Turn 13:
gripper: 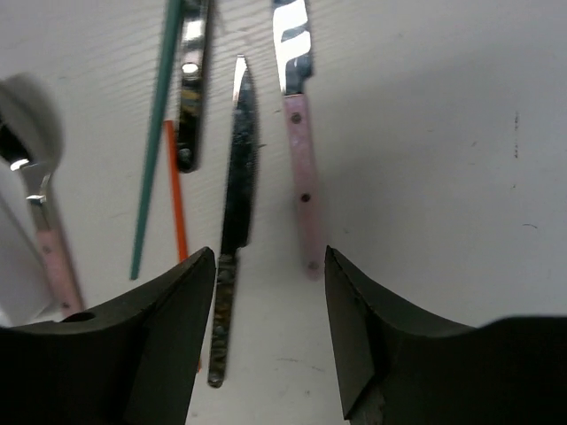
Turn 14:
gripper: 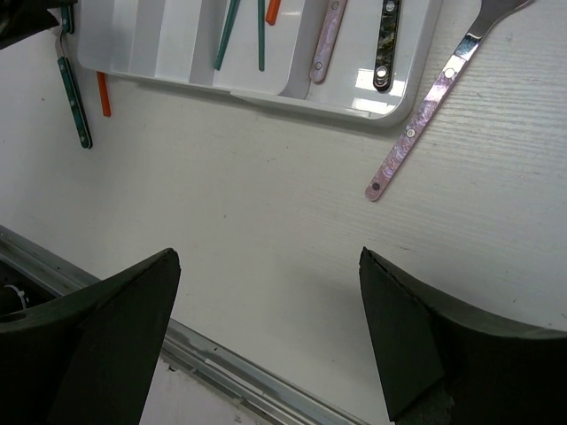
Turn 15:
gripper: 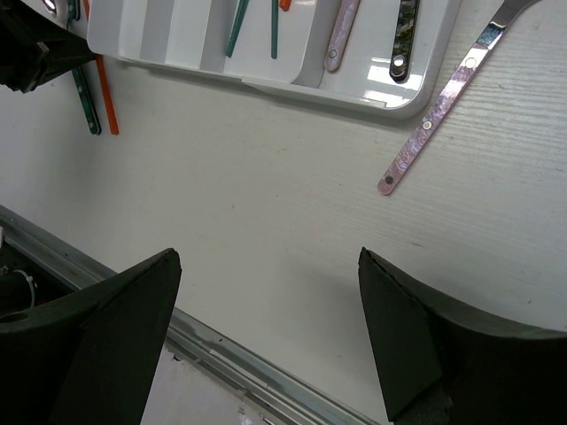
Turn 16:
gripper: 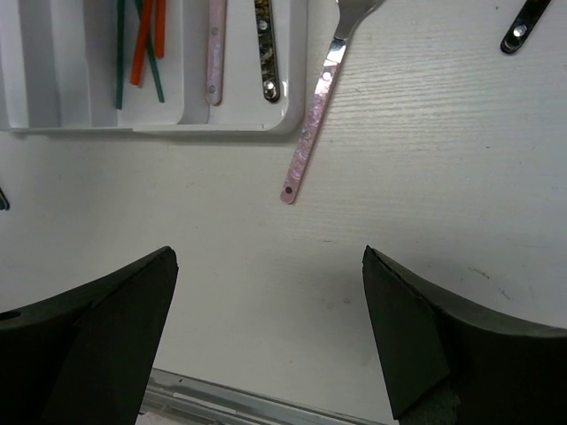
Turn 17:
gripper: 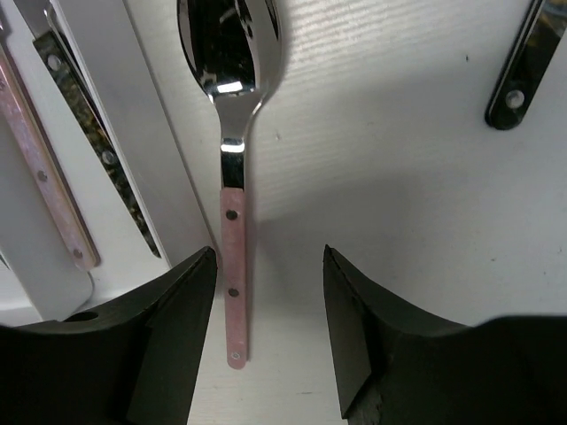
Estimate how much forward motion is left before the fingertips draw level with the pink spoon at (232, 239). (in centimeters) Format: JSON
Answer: {"result_cm": 2.2}
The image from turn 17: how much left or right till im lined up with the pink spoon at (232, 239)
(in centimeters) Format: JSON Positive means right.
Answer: {"right_cm": -2.0}
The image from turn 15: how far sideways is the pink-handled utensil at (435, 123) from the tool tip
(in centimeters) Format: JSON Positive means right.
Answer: {"right_cm": 11.2}
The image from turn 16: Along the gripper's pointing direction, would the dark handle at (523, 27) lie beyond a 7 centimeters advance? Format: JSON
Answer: {"result": true}
